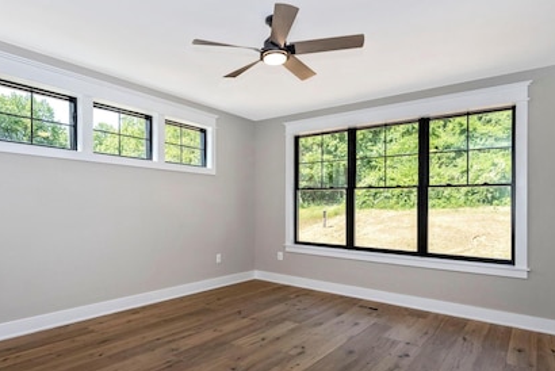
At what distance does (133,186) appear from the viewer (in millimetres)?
3865

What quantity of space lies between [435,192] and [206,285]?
3184 millimetres

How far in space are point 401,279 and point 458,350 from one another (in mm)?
1385

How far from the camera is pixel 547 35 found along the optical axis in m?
3.31

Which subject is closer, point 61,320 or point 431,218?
point 61,320

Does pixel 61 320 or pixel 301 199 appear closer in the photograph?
pixel 61 320

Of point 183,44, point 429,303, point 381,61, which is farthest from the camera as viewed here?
point 429,303

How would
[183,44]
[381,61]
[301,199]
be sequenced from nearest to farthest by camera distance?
[183,44]
[381,61]
[301,199]

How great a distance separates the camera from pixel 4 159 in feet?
9.08

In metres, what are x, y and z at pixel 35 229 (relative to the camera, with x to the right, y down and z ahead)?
(-2.32, 0.42, 2.94)

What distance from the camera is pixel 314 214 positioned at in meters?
5.32

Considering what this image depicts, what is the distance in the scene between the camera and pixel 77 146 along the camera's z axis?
3.37 m

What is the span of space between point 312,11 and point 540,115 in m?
2.75

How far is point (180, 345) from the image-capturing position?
2.80 m

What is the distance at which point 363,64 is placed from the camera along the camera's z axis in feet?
12.0

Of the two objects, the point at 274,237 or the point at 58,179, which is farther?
the point at 274,237

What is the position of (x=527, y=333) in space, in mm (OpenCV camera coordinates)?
(2398, 1476, 3672)

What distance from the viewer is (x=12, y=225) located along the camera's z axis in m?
2.78

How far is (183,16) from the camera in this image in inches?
103

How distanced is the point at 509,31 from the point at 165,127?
3524 mm

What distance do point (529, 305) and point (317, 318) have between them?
2.11 meters

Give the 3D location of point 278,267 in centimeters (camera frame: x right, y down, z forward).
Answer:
(-3, 133, 546)

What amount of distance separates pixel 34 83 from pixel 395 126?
416 cm
